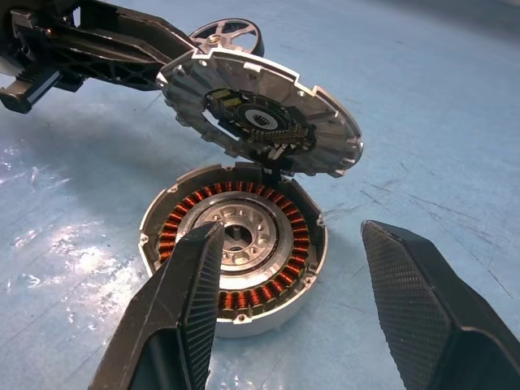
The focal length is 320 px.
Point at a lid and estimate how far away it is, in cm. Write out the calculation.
Location: (248, 105)
Edges: (163, 67), (359, 158)
Size in pixels = sqrt((359 - 163)^2 + (158 - 67)^2) = 216 px
Physical size: about 8.8 cm
Depth = focal length * physical size / size in pixels = 320 * 8.8 / 216 = 13.0 cm
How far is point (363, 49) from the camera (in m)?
0.353
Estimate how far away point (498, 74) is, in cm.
33.4
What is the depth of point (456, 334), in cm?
6.0
